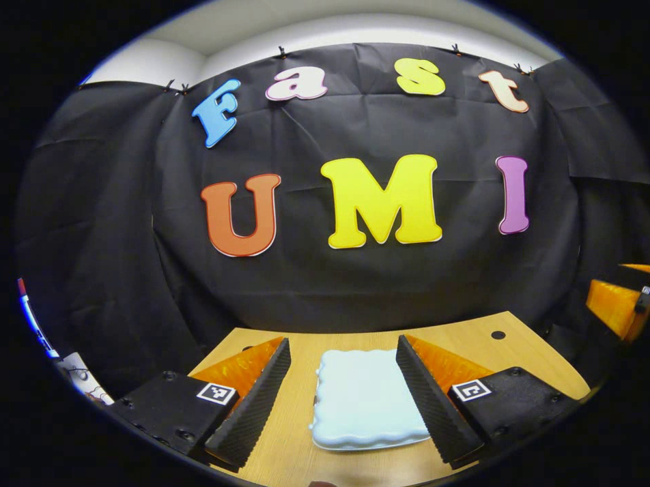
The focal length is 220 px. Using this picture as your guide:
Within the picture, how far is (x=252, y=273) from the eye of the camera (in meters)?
0.689

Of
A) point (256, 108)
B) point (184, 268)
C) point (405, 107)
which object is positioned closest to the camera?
point (405, 107)

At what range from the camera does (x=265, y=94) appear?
0.589 meters

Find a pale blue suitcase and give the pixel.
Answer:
[361,400]

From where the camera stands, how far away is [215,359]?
1.752ft

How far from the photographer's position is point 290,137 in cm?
60.5

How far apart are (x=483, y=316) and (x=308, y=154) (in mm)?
859

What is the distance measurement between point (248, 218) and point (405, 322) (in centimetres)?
64.1

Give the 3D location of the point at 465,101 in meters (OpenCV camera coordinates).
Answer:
(0.464, -0.566, 0.472)

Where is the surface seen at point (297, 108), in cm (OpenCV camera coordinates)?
(-10.4, -50.8, 58.5)

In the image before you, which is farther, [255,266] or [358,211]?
[255,266]

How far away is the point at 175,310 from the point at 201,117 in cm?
89.4

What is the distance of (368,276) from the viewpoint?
619 mm

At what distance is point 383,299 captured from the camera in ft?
2.047

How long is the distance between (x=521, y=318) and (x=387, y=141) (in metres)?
0.879

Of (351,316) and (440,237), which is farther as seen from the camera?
(351,316)

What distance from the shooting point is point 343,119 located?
22.39 inches

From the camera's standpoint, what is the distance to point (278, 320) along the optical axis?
70.4 cm

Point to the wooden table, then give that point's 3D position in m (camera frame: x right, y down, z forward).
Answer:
(476, 346), at (0.439, 0.350, 0.453)
